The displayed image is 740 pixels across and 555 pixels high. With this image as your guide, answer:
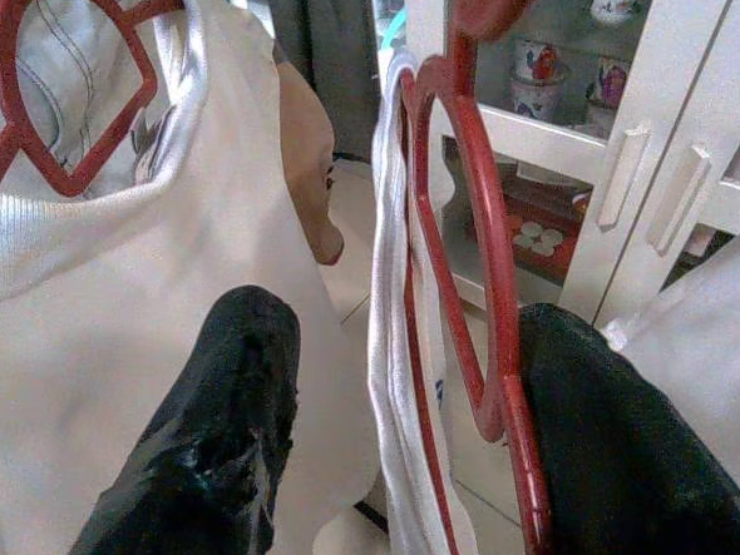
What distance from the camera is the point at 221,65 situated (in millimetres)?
247

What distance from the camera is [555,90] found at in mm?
753

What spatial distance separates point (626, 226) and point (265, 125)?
1.775ft

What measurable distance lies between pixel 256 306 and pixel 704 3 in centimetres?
55.8

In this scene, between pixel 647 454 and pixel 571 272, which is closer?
pixel 647 454

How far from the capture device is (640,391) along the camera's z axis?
6.7cm

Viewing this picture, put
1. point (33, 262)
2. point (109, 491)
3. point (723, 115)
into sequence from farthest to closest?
point (723, 115)
point (33, 262)
point (109, 491)

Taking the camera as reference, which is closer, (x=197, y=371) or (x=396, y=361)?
(x=197, y=371)

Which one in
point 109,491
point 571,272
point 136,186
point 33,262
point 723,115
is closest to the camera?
point 109,491

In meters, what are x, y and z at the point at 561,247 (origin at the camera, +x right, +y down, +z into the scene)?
(0.347, -0.055, 0.931)

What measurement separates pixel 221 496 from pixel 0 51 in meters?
0.167

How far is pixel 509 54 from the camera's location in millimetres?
765

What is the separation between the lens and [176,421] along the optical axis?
6.4 cm

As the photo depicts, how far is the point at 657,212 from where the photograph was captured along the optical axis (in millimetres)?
620

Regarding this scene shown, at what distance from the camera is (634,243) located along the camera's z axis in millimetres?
675

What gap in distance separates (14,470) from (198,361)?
0.474ft

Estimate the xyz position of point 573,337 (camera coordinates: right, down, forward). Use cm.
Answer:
(3.0, 0.9, 7.7)

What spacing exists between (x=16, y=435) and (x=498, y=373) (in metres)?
0.167

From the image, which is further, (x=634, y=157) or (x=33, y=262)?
(x=634, y=157)

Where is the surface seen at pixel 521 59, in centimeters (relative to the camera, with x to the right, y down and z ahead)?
(22.5, -32.7, 76.1)

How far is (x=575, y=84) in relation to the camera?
712 millimetres

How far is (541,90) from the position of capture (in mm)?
775

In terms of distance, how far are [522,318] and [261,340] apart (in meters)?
0.043
